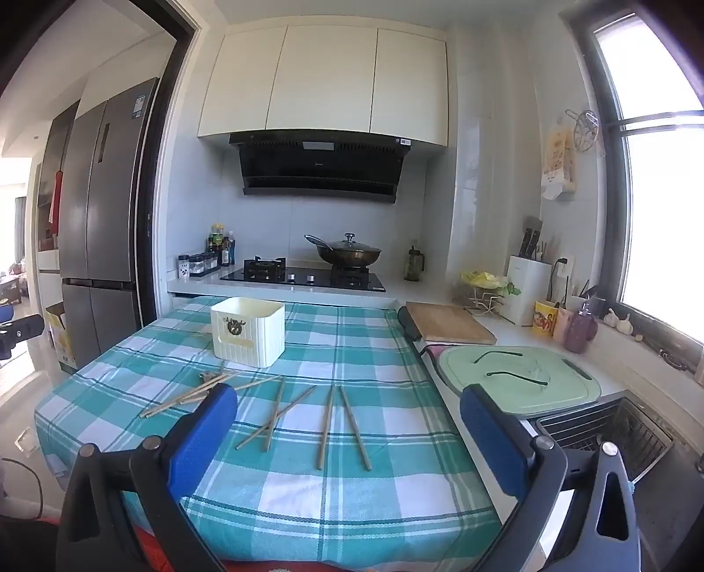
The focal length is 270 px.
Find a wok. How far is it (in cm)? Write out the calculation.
Pixel: (343, 253)
Opposite edges: (317, 250), (380, 250)
Span in the image = 380 - 317 = 63 px
True span ≈ 29.8 cm
Distance from the camera = focal length · true span / span in the image = 270 · 29.8 / 63 = 127.7 cm
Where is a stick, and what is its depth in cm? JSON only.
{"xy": [348, 408], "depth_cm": 48.4}
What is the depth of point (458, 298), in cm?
105.1
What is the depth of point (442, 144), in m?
1.083
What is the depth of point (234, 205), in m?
1.499
